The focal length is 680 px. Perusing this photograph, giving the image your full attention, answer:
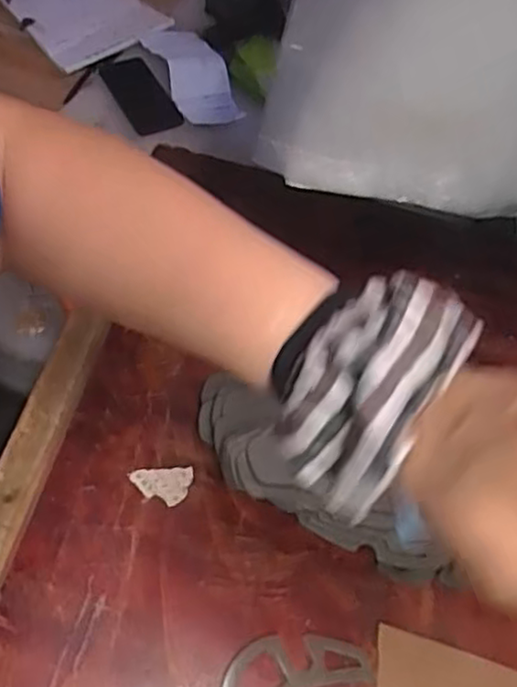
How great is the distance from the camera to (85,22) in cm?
103.5

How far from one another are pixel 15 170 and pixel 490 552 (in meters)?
0.214

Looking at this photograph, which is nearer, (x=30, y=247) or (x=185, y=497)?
(x=30, y=247)

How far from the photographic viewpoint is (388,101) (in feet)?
1.271

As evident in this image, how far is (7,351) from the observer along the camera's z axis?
1.221 meters

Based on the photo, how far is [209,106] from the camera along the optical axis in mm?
1003

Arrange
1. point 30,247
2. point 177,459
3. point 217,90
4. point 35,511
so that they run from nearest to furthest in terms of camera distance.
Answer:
point 30,247 < point 35,511 < point 177,459 < point 217,90

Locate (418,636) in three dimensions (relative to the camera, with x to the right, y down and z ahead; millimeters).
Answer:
(98, 185, 484)

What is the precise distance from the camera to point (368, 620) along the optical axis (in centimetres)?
48.4

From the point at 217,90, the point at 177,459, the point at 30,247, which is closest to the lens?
the point at 30,247

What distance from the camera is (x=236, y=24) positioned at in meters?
1.018

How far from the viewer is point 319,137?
403mm

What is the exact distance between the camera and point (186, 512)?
1.620ft

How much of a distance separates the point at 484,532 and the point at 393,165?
252 mm

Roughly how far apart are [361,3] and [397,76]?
4.8 centimetres

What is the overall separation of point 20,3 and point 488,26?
3.086 feet

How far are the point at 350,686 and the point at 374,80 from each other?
368 millimetres

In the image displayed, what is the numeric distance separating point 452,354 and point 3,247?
18.6cm

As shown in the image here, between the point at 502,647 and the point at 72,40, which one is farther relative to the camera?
the point at 72,40

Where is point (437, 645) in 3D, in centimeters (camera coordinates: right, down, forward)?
(10.9, 19.0, 48.3)

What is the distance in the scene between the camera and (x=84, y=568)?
1.505ft

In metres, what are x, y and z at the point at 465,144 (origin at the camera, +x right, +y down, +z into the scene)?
(0.116, -0.116, 0.401)

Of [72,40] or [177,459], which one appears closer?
[177,459]
